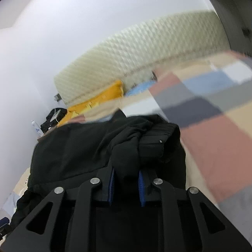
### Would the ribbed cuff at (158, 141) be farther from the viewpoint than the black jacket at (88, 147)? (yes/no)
No.

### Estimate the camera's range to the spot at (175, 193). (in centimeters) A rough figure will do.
~7 centimeters.

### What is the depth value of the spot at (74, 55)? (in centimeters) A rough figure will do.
~95 centimeters.

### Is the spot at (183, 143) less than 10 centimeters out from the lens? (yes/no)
No.

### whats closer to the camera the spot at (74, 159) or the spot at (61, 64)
The spot at (74, 159).

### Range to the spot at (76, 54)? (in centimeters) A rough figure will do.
~94 centimeters.

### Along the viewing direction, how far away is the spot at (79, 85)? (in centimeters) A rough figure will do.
~103 centimeters.

